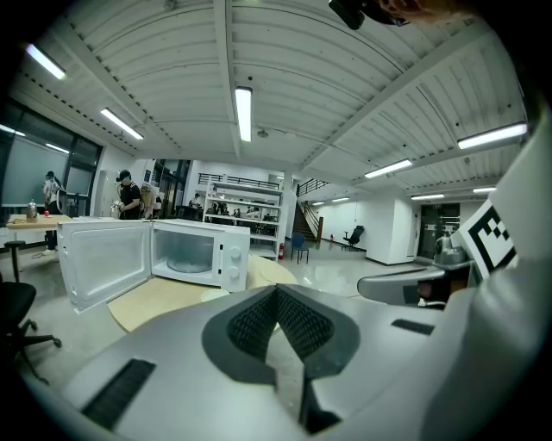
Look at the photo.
How far from the camera would you say the microwave at pixel (194,251) is?
0.65 meters.
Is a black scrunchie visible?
No.
